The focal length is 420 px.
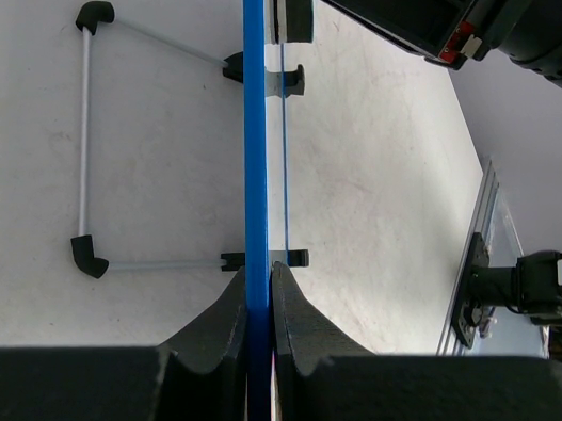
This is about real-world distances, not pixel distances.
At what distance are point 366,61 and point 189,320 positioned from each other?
36.4cm

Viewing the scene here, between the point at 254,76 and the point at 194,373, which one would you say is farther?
the point at 254,76

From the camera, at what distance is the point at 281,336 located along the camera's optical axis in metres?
0.083

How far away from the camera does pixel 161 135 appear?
275mm

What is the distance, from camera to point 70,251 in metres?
0.224

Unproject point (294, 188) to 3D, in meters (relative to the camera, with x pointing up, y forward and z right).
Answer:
(0.019, 0.371, 0.012)

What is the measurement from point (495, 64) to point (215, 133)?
0.630m

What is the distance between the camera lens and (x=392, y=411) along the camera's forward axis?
3.0cm

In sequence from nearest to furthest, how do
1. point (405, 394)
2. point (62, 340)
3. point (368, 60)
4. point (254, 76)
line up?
point (405, 394)
point (254, 76)
point (62, 340)
point (368, 60)

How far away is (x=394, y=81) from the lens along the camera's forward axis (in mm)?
541

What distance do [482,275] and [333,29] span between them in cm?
44.2

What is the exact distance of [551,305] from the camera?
0.581 meters

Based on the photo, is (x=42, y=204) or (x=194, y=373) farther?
(x=42, y=204)

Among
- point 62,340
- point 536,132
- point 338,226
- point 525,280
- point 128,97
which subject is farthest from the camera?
point 536,132

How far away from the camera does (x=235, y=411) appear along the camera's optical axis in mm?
65

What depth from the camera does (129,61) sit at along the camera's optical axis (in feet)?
0.862

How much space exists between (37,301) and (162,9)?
0.204 metres

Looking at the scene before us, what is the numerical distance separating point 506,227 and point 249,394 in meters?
0.934

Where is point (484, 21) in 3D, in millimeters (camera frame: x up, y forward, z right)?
(92, 208, 99)

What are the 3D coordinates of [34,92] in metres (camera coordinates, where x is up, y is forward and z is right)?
(0.063, 0.219, -0.131)

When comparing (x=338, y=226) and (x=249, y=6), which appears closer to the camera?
(x=249, y=6)

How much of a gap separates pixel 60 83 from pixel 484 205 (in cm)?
75.1

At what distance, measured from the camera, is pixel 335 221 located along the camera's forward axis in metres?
0.414
